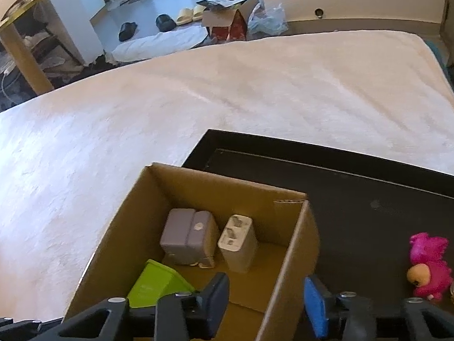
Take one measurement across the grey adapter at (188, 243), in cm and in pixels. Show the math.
Real span ≈ 5.1 cm
Endpoints: (185, 264), (194, 209)
Span in the image = √((194 − 185)² + (264 − 209)²) = 56 px
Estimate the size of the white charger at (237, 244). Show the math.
Real span ≈ 4.8 cm
Endpoints: (229, 268), (248, 216)
Span in the image = √((248 − 229)² + (268 − 216)²) = 55 px
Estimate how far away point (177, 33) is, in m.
1.429
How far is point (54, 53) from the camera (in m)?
1.189
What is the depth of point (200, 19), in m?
1.491
